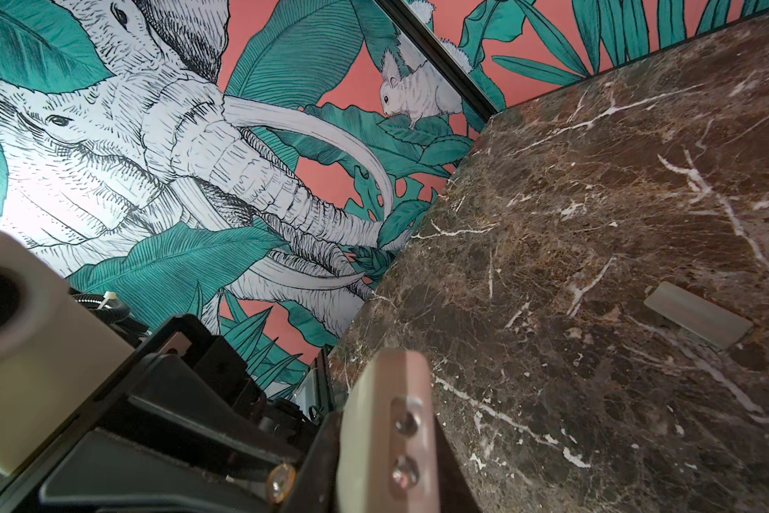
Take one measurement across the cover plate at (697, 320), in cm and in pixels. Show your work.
Physical size ≈ 2.4 cm
Edges: (689, 329), (705, 299)
Size in the image = sqrt((705 - 689)^2 + (329 - 299)^2) = 34 px
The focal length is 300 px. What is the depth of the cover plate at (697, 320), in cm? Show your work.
Depth = focal length * physical size / size in the image = 300 * 2.4 / 34 = 21.2 cm
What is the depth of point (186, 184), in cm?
67.4
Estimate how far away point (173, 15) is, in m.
0.615
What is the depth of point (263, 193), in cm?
71.6
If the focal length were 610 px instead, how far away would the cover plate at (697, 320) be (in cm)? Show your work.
Depth = focal length * physical size / size in the image = 610 * 2.4 / 34 = 43.1 cm
